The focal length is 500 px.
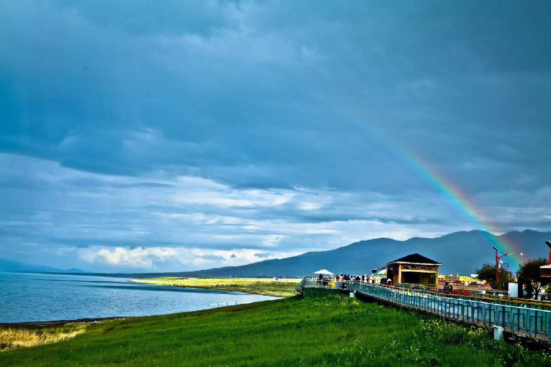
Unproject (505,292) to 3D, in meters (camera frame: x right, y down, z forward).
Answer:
(23.29, 11.09, 50.66)

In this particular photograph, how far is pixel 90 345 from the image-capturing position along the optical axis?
38344 mm

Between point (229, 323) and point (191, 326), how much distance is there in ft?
13.2

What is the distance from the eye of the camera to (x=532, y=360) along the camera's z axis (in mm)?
16938

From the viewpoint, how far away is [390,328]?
28.7 m

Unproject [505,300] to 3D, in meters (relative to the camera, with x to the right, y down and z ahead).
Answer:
(14.70, 7.51, 31.91)

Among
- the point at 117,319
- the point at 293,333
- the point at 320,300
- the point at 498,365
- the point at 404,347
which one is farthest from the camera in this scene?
the point at 117,319

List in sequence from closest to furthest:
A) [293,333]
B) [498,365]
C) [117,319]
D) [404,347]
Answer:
[498,365]
[404,347]
[293,333]
[117,319]

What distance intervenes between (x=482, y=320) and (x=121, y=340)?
90.8 ft

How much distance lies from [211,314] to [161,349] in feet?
100

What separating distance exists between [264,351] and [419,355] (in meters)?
9.17

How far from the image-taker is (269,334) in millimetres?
33531

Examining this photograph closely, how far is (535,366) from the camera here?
16.4 m

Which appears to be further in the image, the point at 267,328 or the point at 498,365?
the point at 267,328

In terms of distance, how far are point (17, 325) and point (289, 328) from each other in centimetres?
4142

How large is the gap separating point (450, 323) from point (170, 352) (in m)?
16.3

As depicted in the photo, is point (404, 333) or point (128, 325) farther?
point (128, 325)

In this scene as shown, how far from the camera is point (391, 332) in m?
27.4

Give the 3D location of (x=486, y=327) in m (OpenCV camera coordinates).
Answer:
(9.82, 6.71, 23.28)

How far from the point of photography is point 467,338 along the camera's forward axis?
21844 millimetres

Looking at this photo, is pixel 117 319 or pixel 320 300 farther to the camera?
pixel 117 319

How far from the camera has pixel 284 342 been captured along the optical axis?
93.1ft

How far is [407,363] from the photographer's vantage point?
748 inches
